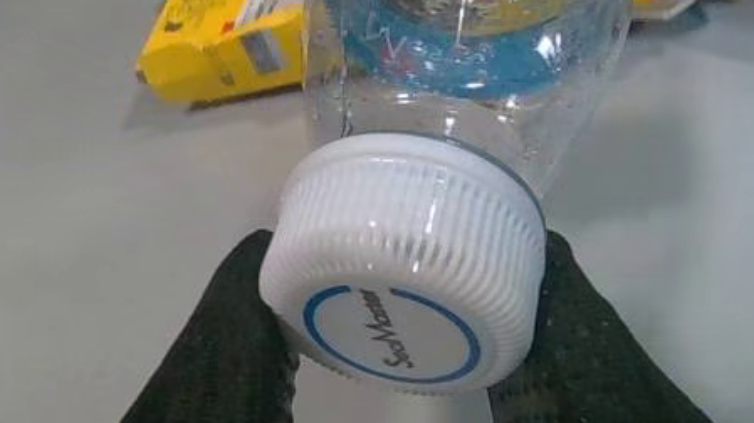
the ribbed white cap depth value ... 65 mm
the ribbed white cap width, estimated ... 28 mm
